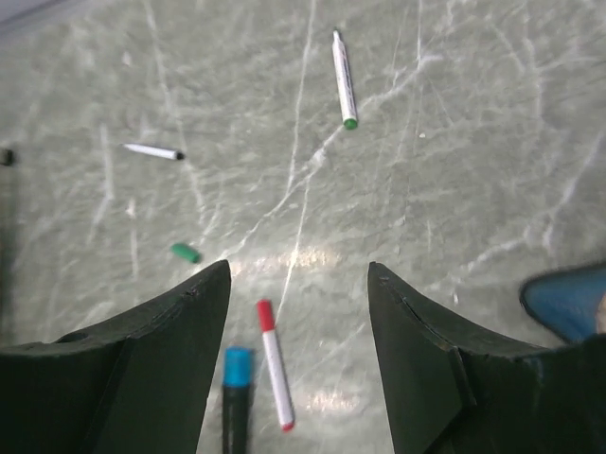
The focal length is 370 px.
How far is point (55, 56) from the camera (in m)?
0.506
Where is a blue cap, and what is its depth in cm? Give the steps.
Pixel: (239, 357)
Endpoints: (237, 387), (239, 347)
Apparent size = sqrt((239 - 237)**2 + (387 - 347)**2) = 40 px
True size ~ 3.7 cm
Depth = focal length * true size / apparent size = 370 * 3.7 / 40 = 34.2 cm
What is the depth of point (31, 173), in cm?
49.2
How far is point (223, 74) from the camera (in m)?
0.423
